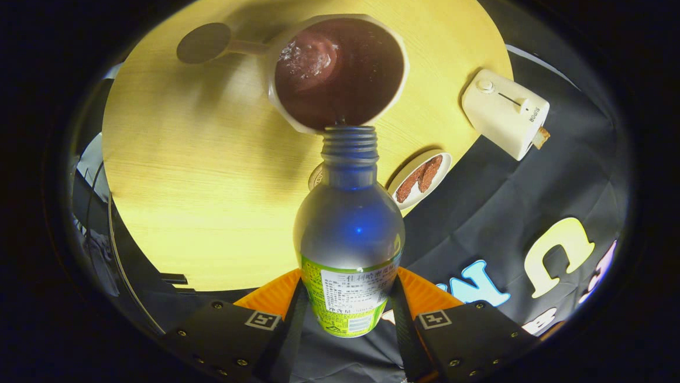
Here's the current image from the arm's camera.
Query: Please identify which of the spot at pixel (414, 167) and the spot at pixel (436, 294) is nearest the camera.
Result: Looks like the spot at pixel (436, 294).
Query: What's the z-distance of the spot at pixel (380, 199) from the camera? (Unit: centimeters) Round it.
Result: Its depth is about 9 cm.
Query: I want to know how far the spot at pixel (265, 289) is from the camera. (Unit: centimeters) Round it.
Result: Estimated at 10 cm.
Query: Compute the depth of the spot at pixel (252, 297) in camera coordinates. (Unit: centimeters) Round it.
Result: I'd say 9 cm.
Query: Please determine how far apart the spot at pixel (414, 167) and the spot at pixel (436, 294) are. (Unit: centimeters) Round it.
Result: Around 30 cm.
